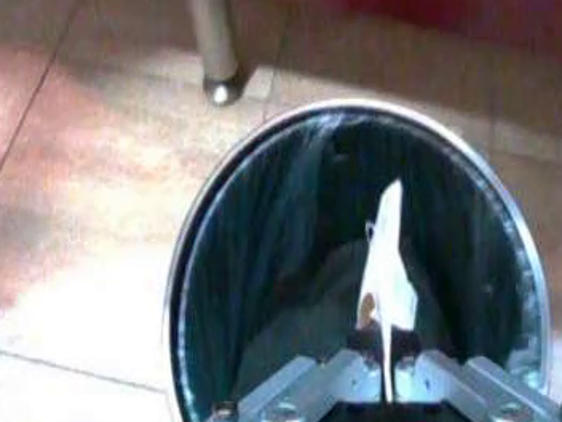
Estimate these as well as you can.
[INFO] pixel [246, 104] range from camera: 74 centimeters
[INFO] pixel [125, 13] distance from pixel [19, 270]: 32 centimeters
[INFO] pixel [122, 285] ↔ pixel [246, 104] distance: 24 centimeters
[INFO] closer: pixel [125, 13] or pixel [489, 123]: pixel [489, 123]
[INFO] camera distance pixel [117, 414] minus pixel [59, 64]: -19 centimeters
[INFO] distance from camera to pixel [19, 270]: 66 centimeters
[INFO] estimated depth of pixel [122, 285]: 65 centimeters
